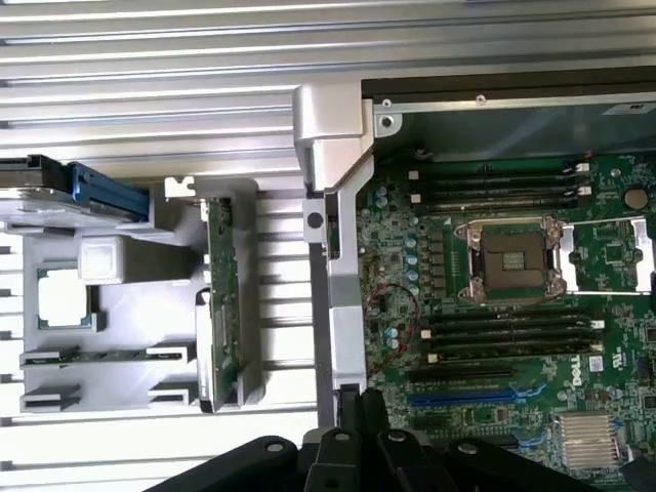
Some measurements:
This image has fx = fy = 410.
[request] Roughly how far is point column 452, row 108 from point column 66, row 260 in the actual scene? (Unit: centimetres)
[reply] Roughly 35.6 cm in a straight line.
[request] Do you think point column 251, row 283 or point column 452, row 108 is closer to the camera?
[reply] point column 452, row 108
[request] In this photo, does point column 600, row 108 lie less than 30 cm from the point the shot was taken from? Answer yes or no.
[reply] yes
